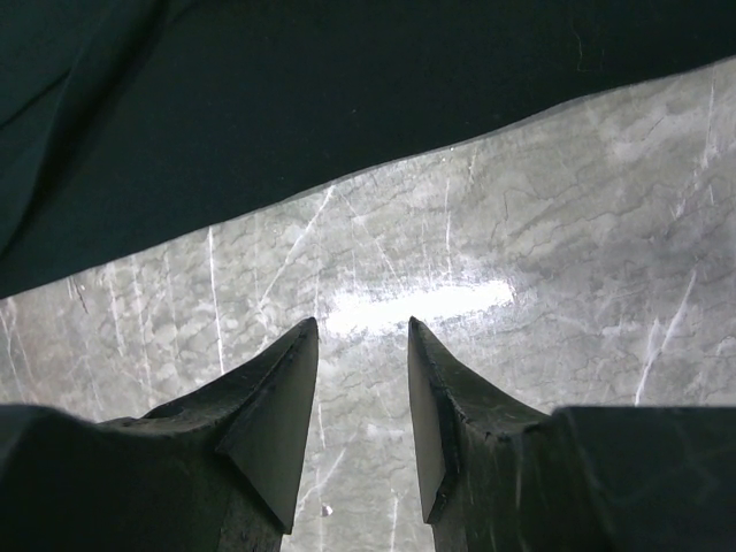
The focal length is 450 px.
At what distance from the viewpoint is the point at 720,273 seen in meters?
0.157

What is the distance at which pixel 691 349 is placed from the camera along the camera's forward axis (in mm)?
168

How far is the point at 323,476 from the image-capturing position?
281 mm

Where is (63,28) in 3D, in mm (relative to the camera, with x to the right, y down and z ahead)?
(-183, -143, 261)

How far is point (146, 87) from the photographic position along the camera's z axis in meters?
0.245

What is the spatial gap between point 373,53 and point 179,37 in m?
0.109

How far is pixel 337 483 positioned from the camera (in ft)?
0.908

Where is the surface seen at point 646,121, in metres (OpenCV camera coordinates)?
(0.093, -0.052, 0.154)

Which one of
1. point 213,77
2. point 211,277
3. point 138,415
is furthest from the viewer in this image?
point 138,415

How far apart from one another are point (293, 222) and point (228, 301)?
75 millimetres

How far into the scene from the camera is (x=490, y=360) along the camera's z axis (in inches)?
8.12

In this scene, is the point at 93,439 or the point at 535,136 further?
the point at 535,136

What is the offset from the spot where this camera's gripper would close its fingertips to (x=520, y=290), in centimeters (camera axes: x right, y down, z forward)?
(6.6, -1.1, 4.2)

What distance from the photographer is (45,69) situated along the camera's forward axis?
0.919 feet

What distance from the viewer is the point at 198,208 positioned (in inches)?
10.13

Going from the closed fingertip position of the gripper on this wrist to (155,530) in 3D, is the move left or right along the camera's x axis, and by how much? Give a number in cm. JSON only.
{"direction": "left", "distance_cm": 2.0}

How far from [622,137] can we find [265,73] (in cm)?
15.5

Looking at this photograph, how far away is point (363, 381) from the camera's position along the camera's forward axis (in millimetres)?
244

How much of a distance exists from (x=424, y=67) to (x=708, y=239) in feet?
0.397

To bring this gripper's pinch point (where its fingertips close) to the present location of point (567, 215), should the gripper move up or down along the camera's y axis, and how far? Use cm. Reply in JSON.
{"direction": "up", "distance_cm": 4.1}

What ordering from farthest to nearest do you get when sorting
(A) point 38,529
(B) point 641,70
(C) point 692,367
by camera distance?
(C) point 692,367, (B) point 641,70, (A) point 38,529

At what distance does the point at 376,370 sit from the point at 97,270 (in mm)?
229

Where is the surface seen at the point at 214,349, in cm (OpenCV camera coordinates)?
(-10.6, 4.9, 29.2)

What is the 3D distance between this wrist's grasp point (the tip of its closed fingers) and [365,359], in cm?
9.4

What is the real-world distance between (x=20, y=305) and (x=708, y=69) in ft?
1.649

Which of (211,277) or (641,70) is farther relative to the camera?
(211,277)

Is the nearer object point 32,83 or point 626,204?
point 626,204
